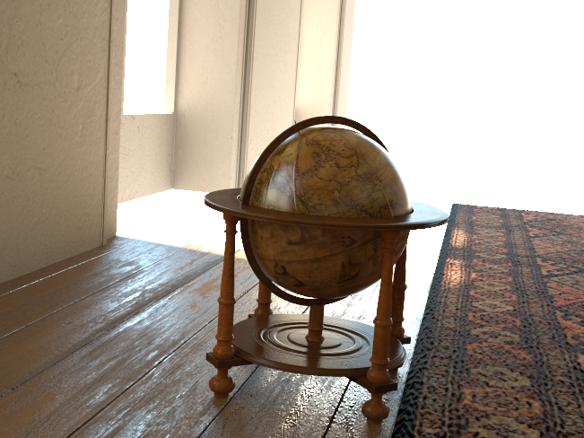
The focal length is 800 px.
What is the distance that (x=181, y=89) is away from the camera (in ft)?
38.2

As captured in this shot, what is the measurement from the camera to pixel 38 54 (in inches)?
237

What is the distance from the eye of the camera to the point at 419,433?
3758 millimetres

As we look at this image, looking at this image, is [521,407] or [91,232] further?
[91,232]

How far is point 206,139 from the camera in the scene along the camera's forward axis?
459 inches

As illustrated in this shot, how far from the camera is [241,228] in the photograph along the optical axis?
156 inches

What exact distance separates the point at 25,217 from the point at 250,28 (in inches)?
253

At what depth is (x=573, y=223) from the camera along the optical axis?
1095 centimetres

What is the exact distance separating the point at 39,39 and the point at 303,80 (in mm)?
13449

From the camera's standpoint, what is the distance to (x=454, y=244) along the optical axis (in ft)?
28.7

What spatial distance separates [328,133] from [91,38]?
3.63 meters

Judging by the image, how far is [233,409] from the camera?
3.90 meters

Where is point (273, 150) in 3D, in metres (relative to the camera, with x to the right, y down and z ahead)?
(-0.10, -0.35, 3.99)

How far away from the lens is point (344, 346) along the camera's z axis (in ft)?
14.0

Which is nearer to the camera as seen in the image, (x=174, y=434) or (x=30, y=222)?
(x=174, y=434)

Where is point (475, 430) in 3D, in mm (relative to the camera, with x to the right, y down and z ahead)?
(862, 993, 3836)

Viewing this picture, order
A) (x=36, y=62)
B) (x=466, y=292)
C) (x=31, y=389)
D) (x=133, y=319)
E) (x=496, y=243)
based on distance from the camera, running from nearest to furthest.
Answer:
(x=31, y=389) < (x=133, y=319) < (x=36, y=62) < (x=466, y=292) < (x=496, y=243)

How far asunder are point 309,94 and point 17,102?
13745 millimetres

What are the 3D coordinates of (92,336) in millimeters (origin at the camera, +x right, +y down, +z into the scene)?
(-1219, 717, 4828)

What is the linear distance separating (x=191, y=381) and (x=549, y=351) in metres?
2.36

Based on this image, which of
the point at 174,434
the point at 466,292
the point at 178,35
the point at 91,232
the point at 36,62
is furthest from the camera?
the point at 178,35

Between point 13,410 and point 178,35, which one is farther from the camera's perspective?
point 178,35

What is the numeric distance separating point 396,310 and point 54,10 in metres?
3.68
